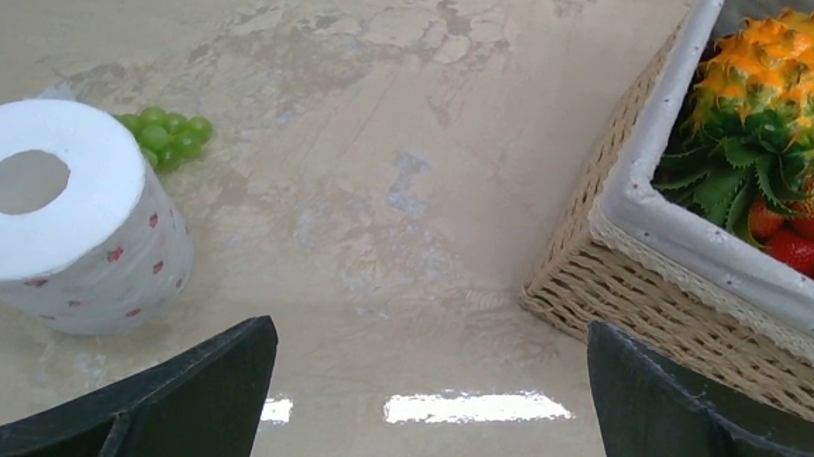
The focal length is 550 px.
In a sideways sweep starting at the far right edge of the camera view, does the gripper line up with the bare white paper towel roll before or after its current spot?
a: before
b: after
b
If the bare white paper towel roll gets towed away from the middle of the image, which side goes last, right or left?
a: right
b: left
a
